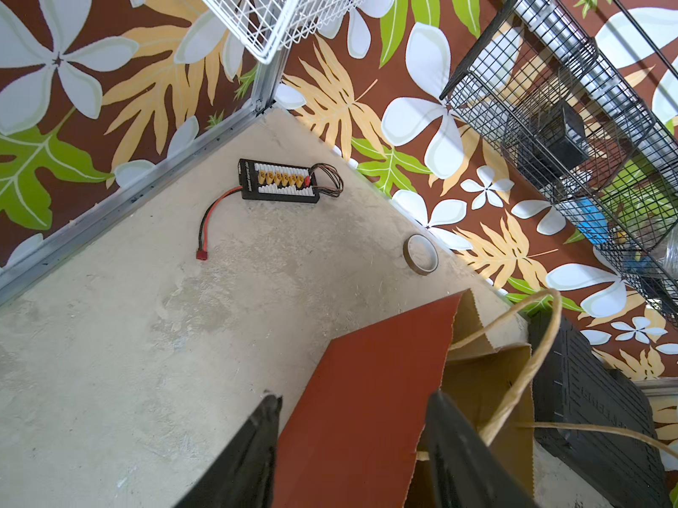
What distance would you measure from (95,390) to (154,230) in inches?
7.39

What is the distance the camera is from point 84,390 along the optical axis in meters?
0.32

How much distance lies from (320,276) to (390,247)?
17.8cm

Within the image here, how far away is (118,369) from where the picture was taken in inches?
13.33

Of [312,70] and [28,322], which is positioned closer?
[28,322]

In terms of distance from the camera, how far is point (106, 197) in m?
0.44

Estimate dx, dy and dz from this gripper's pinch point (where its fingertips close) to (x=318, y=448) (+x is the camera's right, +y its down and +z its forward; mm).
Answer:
(-26, 125, 181)

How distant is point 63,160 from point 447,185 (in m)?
0.60

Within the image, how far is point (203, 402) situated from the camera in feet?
1.18

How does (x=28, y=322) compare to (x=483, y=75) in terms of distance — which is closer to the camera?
(x=28, y=322)

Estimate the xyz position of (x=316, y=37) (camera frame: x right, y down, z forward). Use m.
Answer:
(-0.040, -0.376, 0.525)

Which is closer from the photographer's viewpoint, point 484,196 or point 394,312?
point 394,312

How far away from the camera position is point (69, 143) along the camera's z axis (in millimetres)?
330

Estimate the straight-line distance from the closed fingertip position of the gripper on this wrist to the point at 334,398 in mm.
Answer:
245

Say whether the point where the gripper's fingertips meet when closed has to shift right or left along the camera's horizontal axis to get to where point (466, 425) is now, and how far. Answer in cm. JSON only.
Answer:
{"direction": "right", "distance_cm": 2.8}

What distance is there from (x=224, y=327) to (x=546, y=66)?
1.911ft

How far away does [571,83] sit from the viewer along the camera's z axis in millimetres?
382

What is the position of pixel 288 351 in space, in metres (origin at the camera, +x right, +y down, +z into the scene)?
(-0.072, 0.133, 0.425)

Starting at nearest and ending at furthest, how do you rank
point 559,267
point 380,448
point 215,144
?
point 380,448 < point 215,144 < point 559,267

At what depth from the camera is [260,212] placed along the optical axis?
496 millimetres

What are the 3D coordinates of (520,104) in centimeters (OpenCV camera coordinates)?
(29.1, -22.4, 43.1)

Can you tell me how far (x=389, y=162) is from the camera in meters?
0.63

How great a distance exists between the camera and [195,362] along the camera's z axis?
372 millimetres

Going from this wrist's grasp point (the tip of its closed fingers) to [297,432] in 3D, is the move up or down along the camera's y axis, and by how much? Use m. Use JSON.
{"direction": "down", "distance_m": 0.145}

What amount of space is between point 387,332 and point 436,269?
360mm

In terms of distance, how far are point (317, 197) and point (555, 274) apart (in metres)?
0.57

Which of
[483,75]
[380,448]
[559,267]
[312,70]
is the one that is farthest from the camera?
[559,267]
